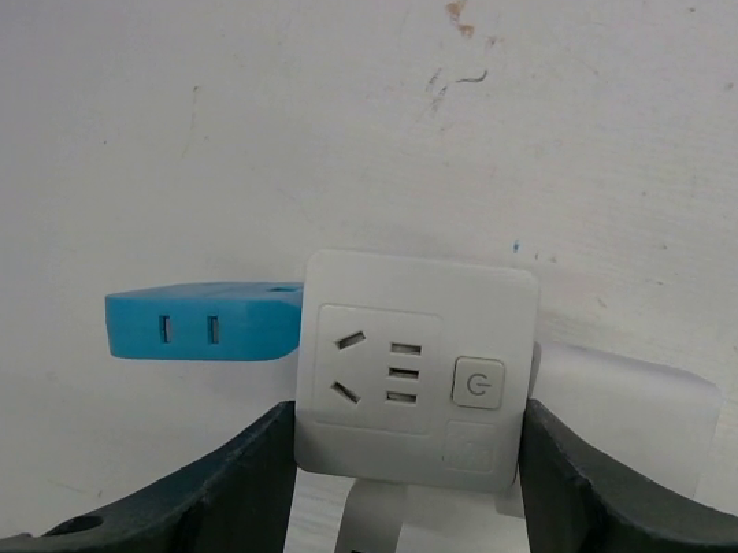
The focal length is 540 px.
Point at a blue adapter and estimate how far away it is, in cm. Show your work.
Position in the image: (200, 326)
Endpoints: (106, 321), (300, 321)
Apparent size = 300 - 106 = 194 px
True size ≈ 4.6 cm
Distance from the camera = focal length * true size / apparent size = 540 * 4.6 / 194 = 12.8 cm
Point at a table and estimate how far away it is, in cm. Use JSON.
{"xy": [652, 155], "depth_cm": 25.8}
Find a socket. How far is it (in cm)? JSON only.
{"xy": [412, 381], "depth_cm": 13.0}
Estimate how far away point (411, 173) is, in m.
0.26
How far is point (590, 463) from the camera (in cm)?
9.8
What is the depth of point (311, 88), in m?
0.27
